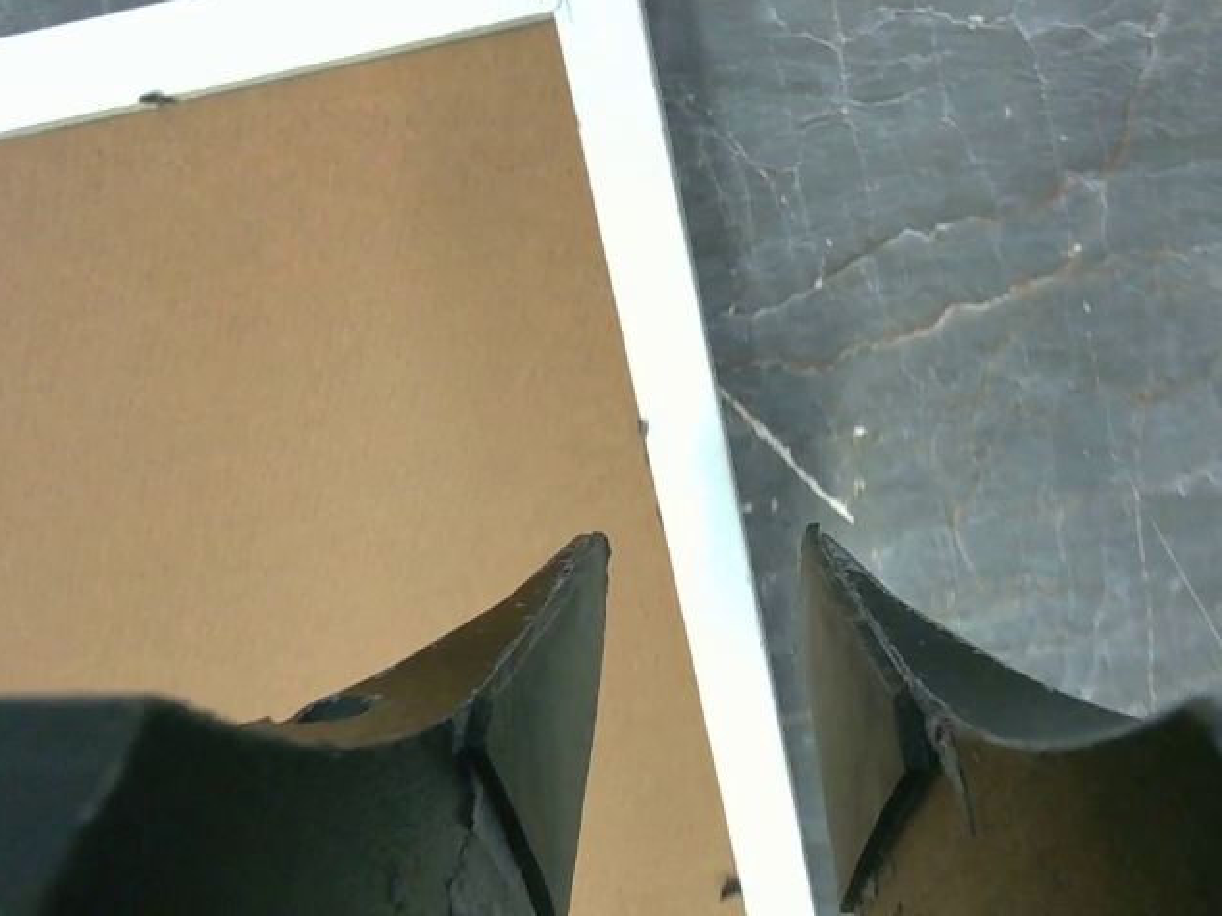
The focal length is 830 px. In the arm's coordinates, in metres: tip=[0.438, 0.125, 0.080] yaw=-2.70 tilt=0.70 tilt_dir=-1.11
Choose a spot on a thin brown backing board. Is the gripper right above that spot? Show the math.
Thin brown backing board: pixel (268, 430)
Going straight down, the gripper lands at: (705, 490)
Offset right in the picture ≈ -0.105 m
Offset up in the picture ≈ 0.013 m
Picture right, in the arm's axes = (cos(yaw), sin(yaw)) = (cos(-2.70), sin(-2.70)) = (-0.904, -0.427)
Picture up, in the arm's axes = (-sin(yaw), cos(yaw)) = (0.427, -0.904)
Move = offset right × picture right + offset up × picture up = -0.105 × (-0.904, -0.427) + 0.013 × (0.427, -0.904) = (0.100, 0.033) m
Goal = tip + move = (0.438, 0.125) + (0.100, 0.033) = (0.538, 0.158) m
Distance to move = √(0.100² + 0.033²) = 0.105 m
Lined up (within 0.02 m)? 0.105 ≥ 0.02, so no
